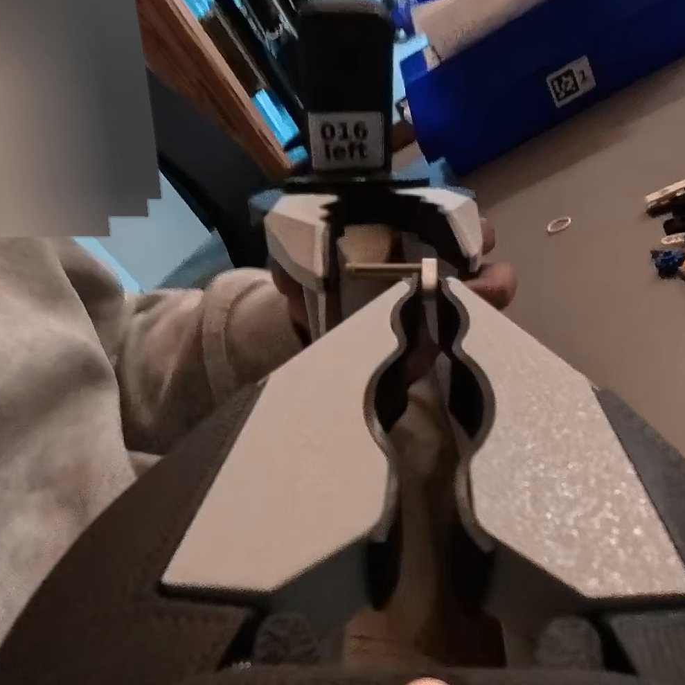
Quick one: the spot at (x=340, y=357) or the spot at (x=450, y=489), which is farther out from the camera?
spot at (x=450, y=489)
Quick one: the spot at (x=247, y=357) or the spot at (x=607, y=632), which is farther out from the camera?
spot at (x=247, y=357)
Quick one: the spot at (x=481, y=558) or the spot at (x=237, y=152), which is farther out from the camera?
spot at (x=237, y=152)
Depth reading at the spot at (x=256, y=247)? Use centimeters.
118.1
